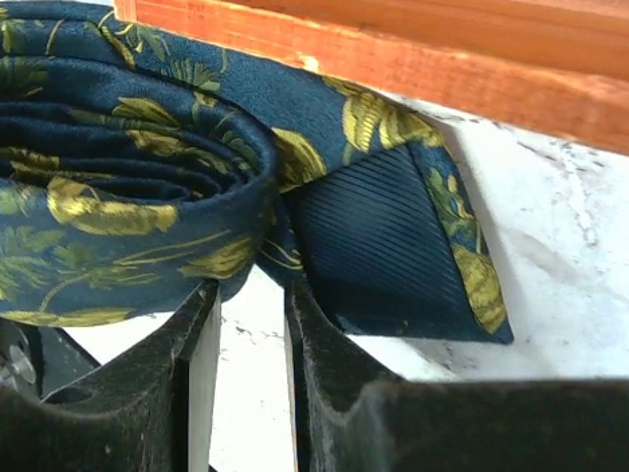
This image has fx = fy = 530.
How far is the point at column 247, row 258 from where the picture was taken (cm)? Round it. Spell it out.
Fourteen centimetres
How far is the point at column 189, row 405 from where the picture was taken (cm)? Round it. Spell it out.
Nine centimetres
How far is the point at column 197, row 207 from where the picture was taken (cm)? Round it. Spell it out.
Eleven centimetres
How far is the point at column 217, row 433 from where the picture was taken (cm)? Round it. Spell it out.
Twenty-four centimetres
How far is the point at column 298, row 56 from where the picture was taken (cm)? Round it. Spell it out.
Seven centimetres
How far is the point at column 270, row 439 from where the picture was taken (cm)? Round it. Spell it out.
Twenty-one centimetres
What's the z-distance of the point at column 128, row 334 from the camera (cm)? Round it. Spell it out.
Twenty-five centimetres
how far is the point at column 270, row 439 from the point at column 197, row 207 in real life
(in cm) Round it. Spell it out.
Thirteen centimetres
